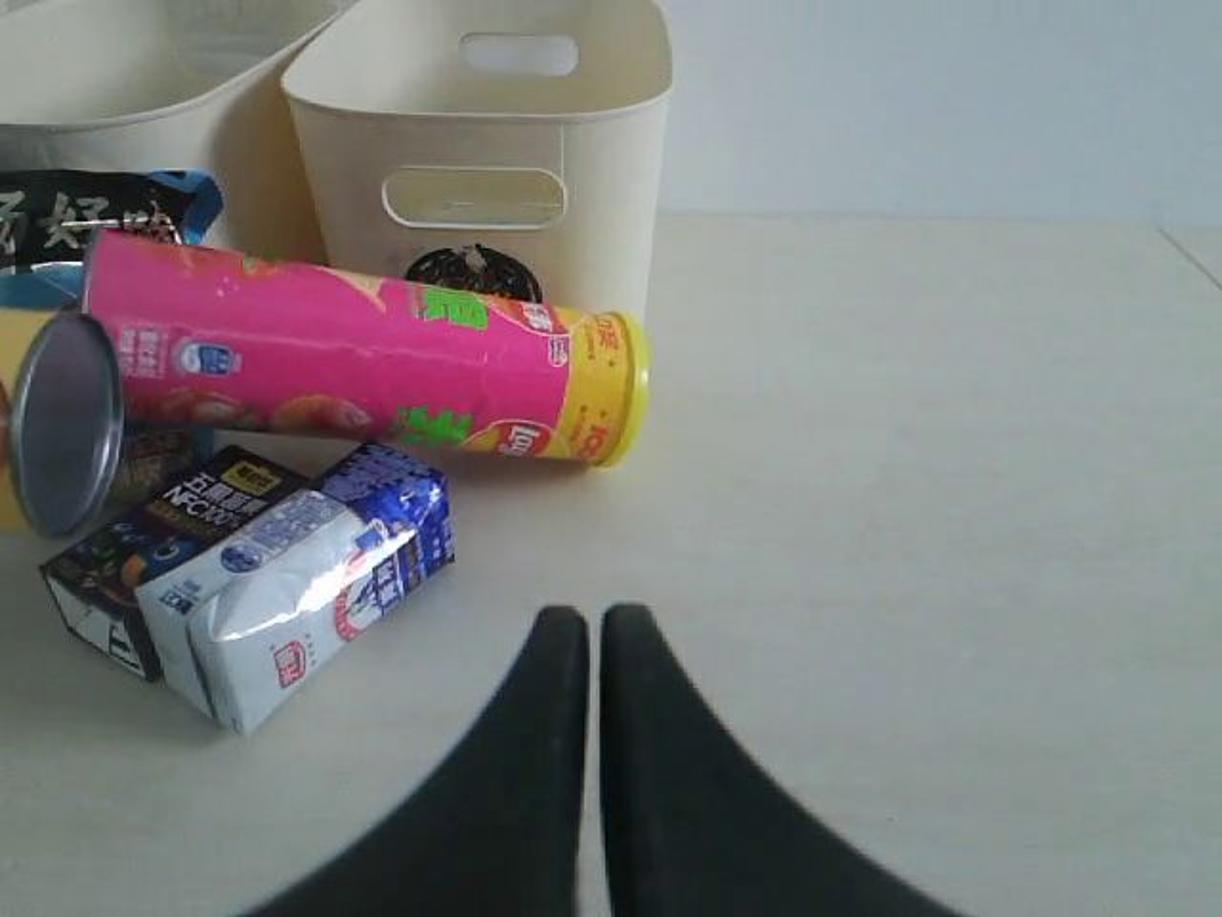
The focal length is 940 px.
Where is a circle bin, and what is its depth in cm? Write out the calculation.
Position in the image: (482, 138)
Opposite edges: (296, 122), (660, 160)
Span in the image = √((660 − 296)² + (160 − 122)²) = 366 px
Physical span ≈ 15.9 cm
Depth = focal length × physical span ÷ span in the image = 940 × 15.9 ÷ 366 = 40.8 cm
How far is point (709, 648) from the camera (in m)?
0.345
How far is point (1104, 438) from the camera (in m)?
0.454
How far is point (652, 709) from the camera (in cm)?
8.9
